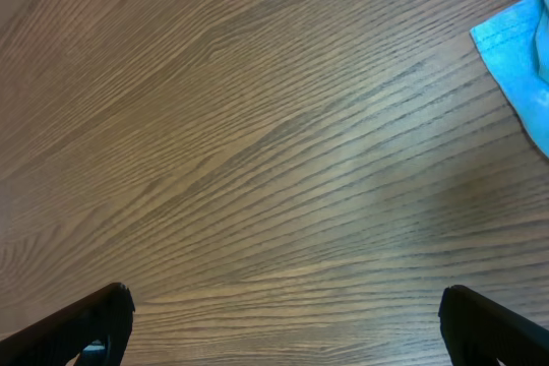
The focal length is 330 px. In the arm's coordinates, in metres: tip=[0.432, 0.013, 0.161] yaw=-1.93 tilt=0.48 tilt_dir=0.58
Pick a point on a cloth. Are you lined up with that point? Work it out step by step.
Cloth: at (545, 41)
Going straight down, the gripper lands at: (375, 197)
Error right in the picture ≈ 0.092 m
Error up in the picture ≈ 0.100 m
Picture right, in the arm's axes = (cos(yaw), sin(yaw)) = (cos(-1.93), sin(-1.93)) = (-0.352, -0.936)
Picture up, in the arm's axes = (-sin(yaw), cos(yaw)) = (0.936, -0.352)
Move = error right × picture right + error up × picture up = 0.092 × (-0.352, -0.936) + 0.100 × (0.936, -0.352) = (0.061, -0.121) m
Target = tip + move = (0.432, 0.013) + (0.061, -0.121) = (0.493, -0.108) m
Length of the move = √(0.061² + (-0.121)²) = 0.136 m
Lined up (within 0.02 m)? 0.136 ≥ 0.02, so no
